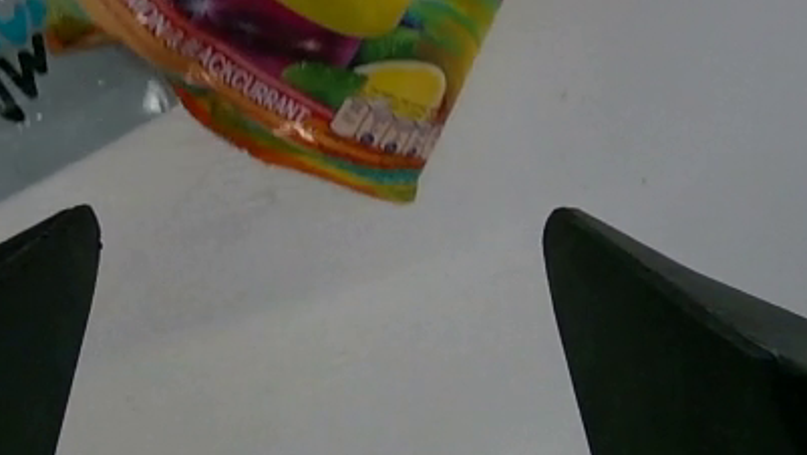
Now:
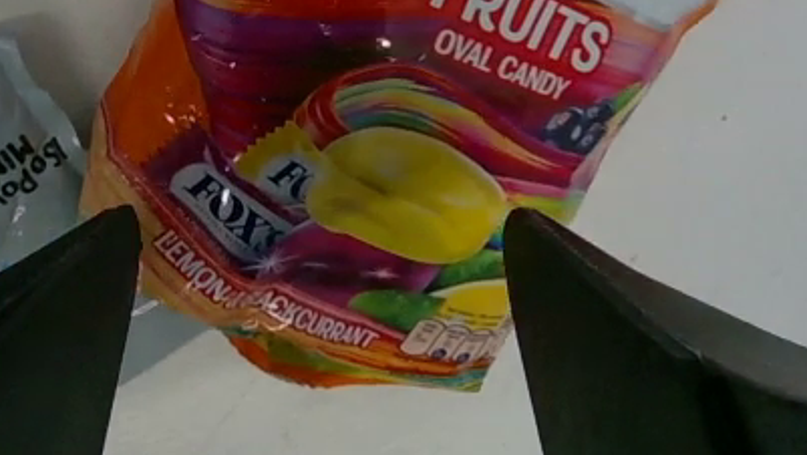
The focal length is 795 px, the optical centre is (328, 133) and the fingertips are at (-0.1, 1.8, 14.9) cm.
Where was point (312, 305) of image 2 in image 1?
[247, 67]
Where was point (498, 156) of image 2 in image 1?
out of view
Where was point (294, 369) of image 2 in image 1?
[237, 137]
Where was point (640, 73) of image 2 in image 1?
out of view
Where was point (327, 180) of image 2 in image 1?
out of view
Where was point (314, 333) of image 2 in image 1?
[250, 96]
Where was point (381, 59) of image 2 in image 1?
out of view
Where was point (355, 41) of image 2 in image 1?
out of view
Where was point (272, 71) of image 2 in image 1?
out of view
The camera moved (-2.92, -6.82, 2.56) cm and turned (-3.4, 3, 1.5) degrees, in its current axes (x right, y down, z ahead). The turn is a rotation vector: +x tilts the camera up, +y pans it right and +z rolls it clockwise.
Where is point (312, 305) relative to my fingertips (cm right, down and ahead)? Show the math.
In image 1: (247, 67)
Lens distortion: small
Corrected for the turn = (247, 67) rotated by (3.4, -3, -1.5) degrees = (202, 21)
Shift in y = 21 - 305 = -284 px
Pixels from centre = 21 - 133 = -112 px
Depth = (focal length × move down - pixels from centre × move ahead) / shift = (795 × (-6.82) - (-112) × 2.56) / (-284) = (-5421.9 - (-286.72)) / (-284) = -5135.18 / (-284) = 18.1 cm
Right of the camera = (x - centre x) × depth / focal length = (312 - 328) × 18.1 / 795 = -0.4 cm
Down from the camera = (y - centre y) × depth / focal length = (305 - 133) × 18.1 / 795 = 3.9 cm
From the fingertips = (right, down, depth) - fingertips = (-0.4, 3.9, 18.1) - (-0.1, 1.8, 14.9) = (-0.3, 2.1, 3.2) cm
If I closed now, would that point be between the fingertips? no
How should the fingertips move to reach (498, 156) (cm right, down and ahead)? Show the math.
In image 1: out of view, so can't triangulate
Depth ≈ 17.0 cm
Right of the camera = (x - centre x) × depth / focal length = (498 - 328) × 17.0 / 795 = 3.6 cm
Down from the camera = (y - centre y) × depth / focal length = (156 - 133) × 17.0 / 795 = 0.5 cm
From the fingertips = (right, down, depth) - fingertips = (3.6, 0.5, 17.0) - (-0.1, 1.8, 14.9) = (3.7, -1.3, 2.1) cm
If I closed now, would that point be between the fingertips? no
